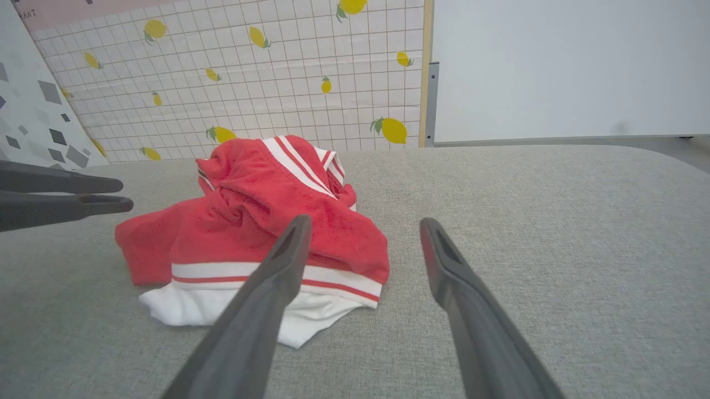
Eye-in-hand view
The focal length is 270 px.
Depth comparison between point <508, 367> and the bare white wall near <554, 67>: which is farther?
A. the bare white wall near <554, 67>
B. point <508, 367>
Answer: A
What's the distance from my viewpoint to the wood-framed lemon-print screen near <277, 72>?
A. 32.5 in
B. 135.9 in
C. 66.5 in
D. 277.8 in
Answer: A
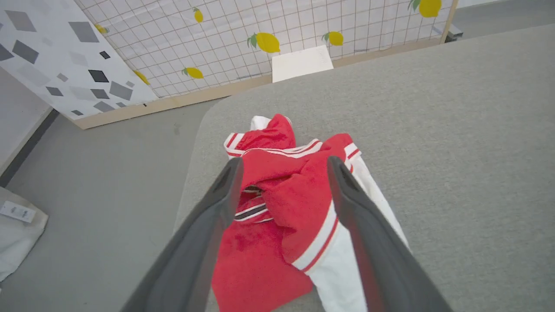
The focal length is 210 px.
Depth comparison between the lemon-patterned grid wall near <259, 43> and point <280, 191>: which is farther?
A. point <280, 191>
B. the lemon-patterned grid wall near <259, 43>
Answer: B
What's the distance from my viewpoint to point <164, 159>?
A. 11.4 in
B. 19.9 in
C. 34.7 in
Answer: C
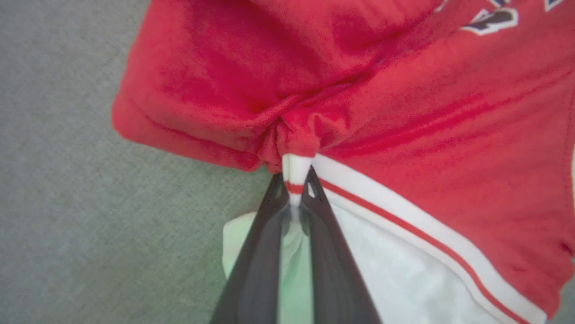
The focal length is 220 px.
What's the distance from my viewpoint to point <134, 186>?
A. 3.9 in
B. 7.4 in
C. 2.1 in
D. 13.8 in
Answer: A
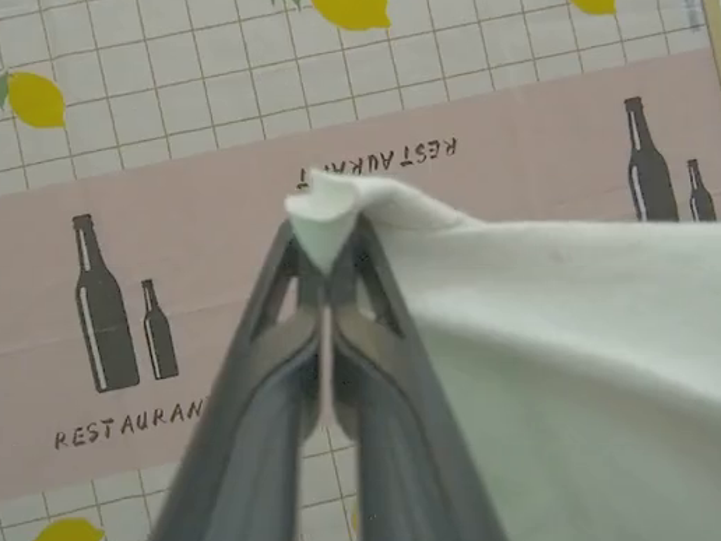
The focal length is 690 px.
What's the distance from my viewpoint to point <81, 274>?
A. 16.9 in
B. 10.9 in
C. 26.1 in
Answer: C
